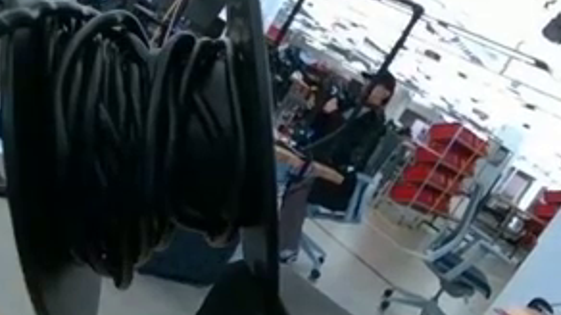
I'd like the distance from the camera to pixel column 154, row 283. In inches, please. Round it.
about 109 in
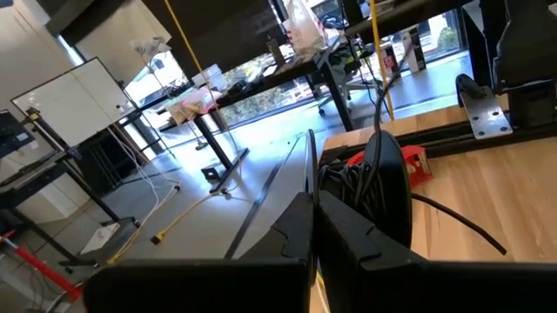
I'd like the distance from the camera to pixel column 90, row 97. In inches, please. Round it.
about 144 in
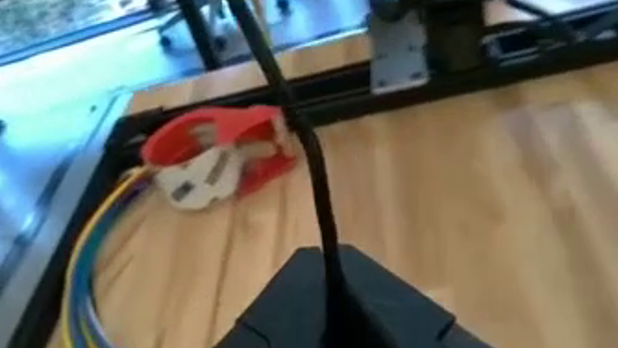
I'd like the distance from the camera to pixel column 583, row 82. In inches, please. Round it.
about 21 in
